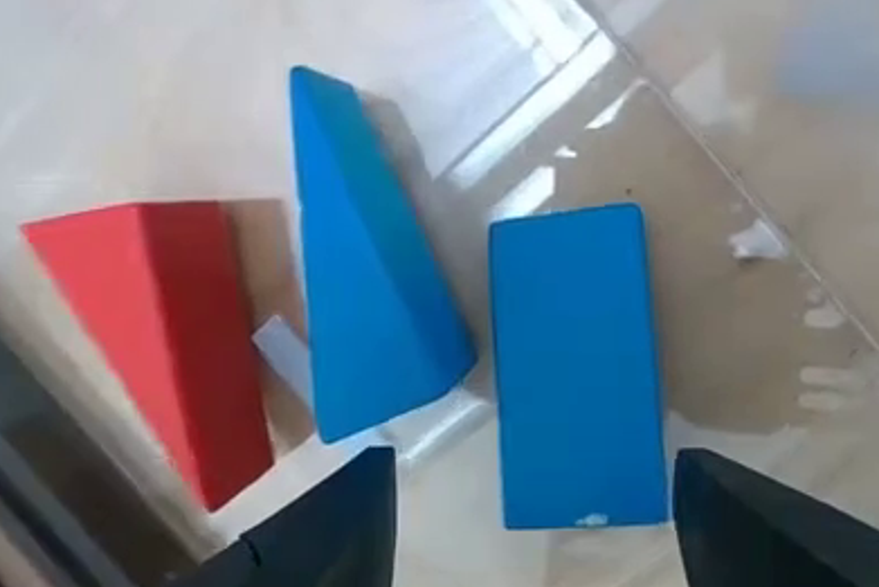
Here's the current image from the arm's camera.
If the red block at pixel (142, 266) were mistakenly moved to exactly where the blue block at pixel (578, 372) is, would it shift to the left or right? Right
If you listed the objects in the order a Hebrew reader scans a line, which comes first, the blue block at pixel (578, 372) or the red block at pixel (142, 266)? The blue block
